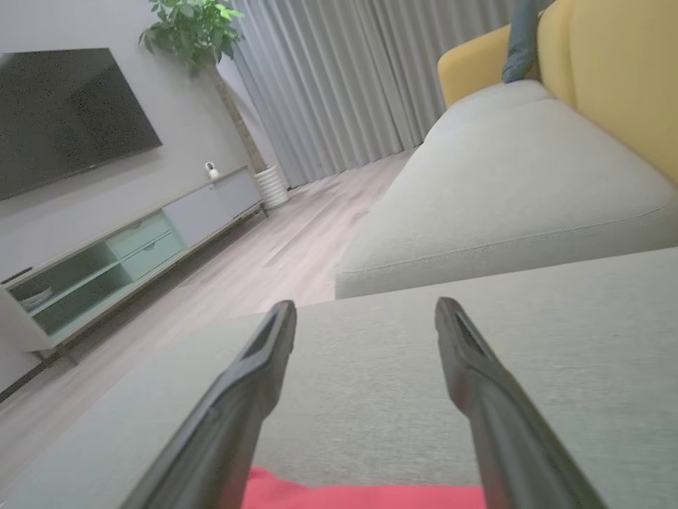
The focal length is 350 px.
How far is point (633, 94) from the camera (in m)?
0.641
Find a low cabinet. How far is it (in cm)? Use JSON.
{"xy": [119, 262], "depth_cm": 204.5}
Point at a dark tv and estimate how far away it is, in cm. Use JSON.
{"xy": [29, 112], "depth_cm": 192.2}
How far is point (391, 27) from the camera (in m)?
3.158
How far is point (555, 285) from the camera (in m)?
0.311
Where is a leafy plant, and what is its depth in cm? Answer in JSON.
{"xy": [190, 28], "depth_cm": 278.0}
